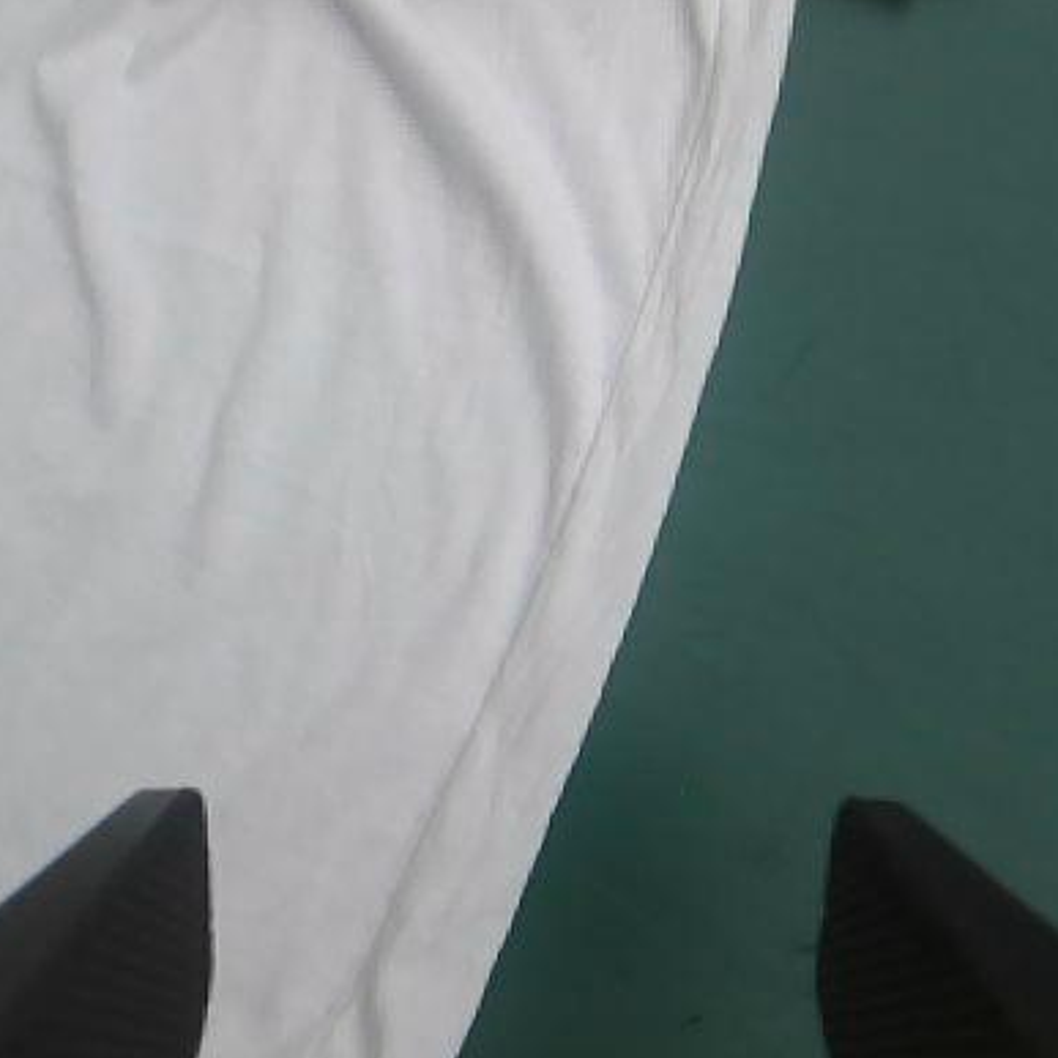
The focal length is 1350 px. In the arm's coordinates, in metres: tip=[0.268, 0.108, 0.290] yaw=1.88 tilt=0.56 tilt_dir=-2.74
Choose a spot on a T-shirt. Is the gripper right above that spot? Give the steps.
T-shirt: at (173, 345)
Going straight down, the gripper lands at: (552, 832)
Gap right in the picture ≈ -0.099 m
Gap up in the picture ≈ 0.121 m
Picture right, in the arm's axes = (cos(yaw), sin(yaw)) = (cos(1.88), sin(1.88)) = (-0.304, 0.953)
Picture up, in the arm's axes = (-sin(yaw), cos(yaw)) = (-0.953, -0.304)
Move = gap right · picture right + gap up · picture up = -0.099 · (-0.304, 0.953) + 0.121 · (-0.953, -0.304) = (-0.085, -0.131) m
Goal = tip + move = (0.268, 0.108) + (-0.085, -0.131) = (0.183, -0.023) m
Distance to move = √((-0.085)² + (-0.131)²) = 0.156 m
Lined up (within 0.02 m)? 0.156 ≥ 0.02, so no
